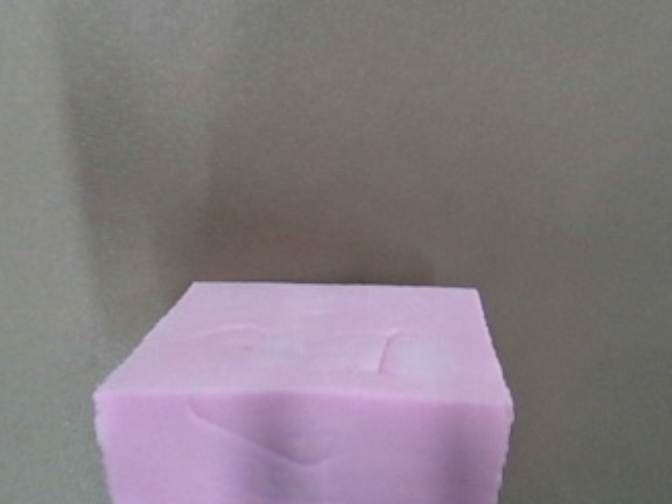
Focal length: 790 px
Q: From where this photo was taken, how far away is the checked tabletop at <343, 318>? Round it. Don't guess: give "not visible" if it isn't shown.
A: not visible
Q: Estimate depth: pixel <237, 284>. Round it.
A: 16 centimeters
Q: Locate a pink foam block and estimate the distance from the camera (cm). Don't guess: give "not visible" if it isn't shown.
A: <305, 486>, 11 centimeters
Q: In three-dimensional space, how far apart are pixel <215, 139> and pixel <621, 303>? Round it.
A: 10 centimeters
